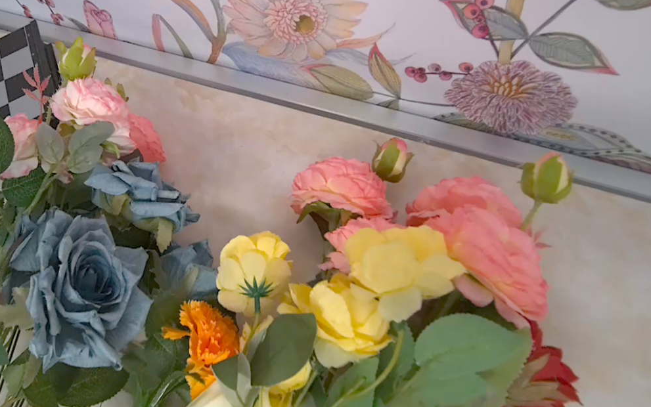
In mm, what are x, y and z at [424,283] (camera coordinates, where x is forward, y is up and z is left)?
(243, -37, -47)

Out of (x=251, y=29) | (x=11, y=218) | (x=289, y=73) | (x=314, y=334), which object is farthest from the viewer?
(x=289, y=73)

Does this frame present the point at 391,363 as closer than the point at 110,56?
Yes

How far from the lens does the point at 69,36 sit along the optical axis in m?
0.51

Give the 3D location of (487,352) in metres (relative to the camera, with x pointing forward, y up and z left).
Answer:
(0.253, -0.071, -0.078)

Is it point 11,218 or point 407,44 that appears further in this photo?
point 407,44

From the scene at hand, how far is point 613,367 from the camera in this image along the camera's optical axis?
34.9 cm

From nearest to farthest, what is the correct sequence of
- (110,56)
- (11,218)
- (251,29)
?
(11,218)
(251,29)
(110,56)

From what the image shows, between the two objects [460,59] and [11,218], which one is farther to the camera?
[460,59]

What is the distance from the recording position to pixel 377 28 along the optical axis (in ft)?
1.26

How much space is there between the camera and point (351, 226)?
0.31 metres

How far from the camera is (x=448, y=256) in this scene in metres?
0.26

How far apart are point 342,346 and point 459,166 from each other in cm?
22.1

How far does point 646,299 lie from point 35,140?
44.1cm

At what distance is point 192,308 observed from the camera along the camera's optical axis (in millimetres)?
290

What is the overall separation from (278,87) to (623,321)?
32.9 cm

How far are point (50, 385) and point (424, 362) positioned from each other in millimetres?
233

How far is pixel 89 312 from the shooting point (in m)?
0.21

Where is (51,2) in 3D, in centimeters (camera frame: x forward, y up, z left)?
(48.7, 23.8, 34.2)

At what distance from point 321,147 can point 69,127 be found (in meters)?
0.22

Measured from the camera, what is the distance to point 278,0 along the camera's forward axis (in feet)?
1.27

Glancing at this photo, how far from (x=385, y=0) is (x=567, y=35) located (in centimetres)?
12.3

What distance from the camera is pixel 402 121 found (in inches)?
17.63
